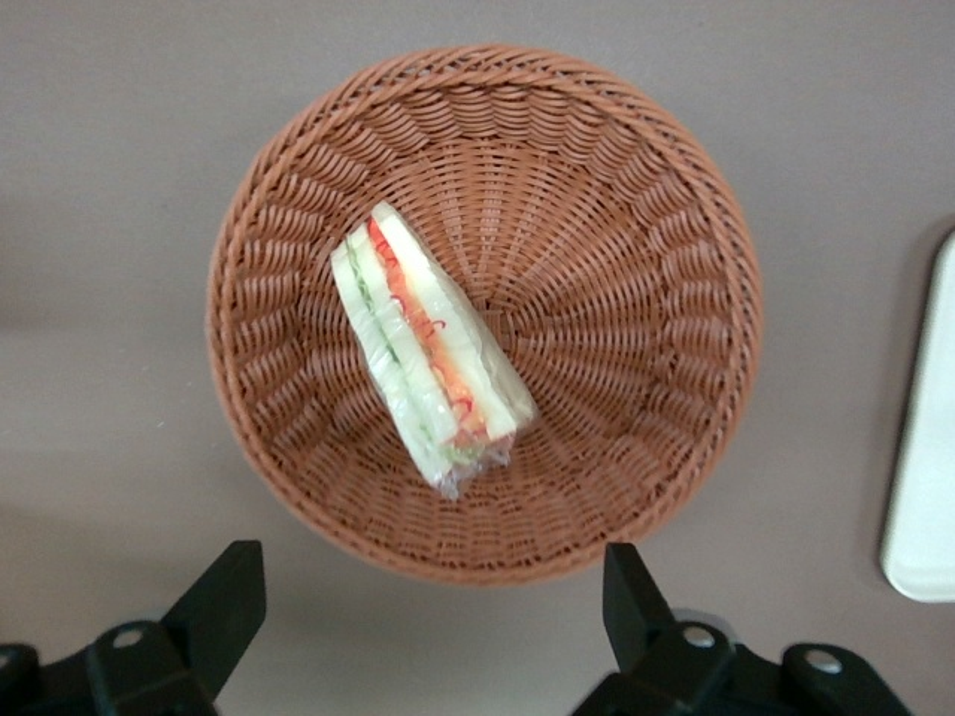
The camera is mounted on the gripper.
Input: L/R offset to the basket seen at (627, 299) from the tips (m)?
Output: 0.098m to the right
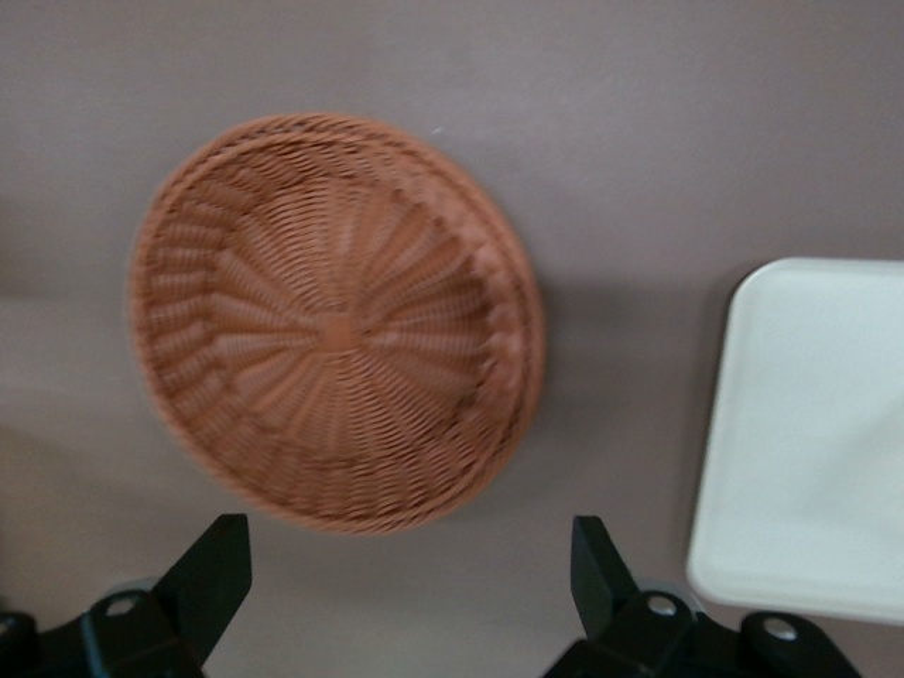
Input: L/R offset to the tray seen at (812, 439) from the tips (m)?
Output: 0.268m to the right
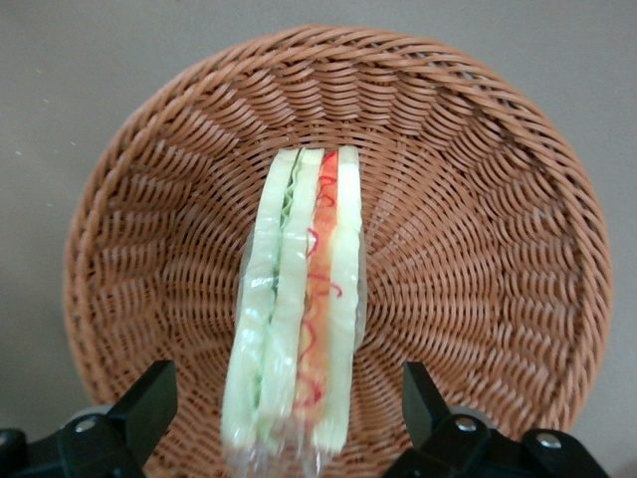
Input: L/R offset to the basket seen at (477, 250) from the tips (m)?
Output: 0.111m to the right
